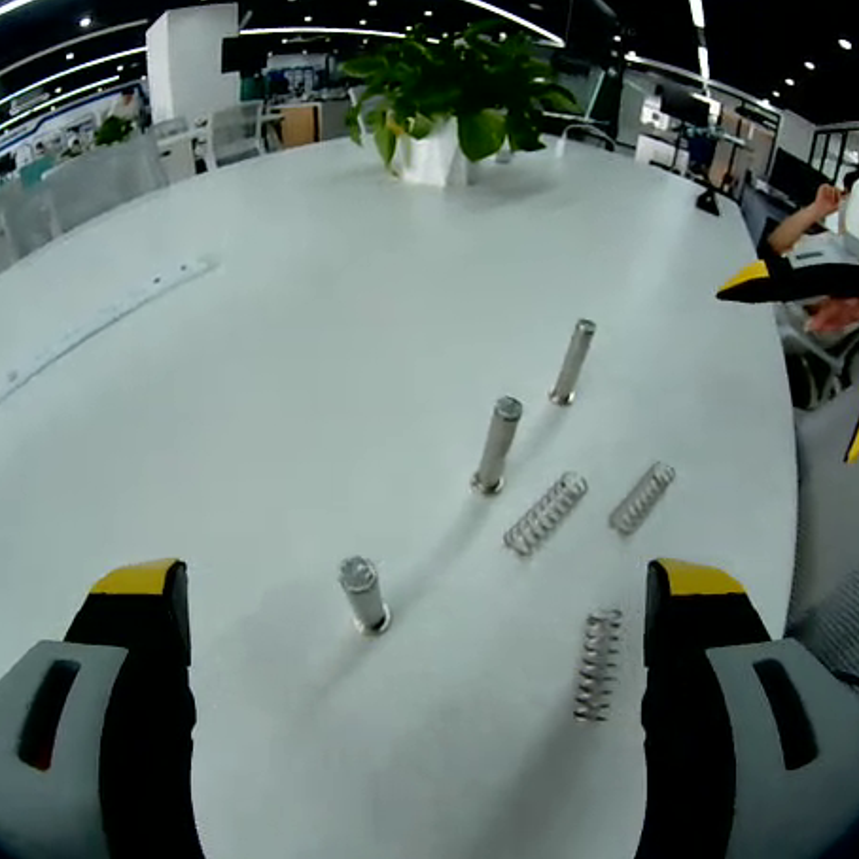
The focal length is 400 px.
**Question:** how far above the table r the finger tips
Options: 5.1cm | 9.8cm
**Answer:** 5.1cm

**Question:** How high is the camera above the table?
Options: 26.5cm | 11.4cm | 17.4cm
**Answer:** 17.4cm

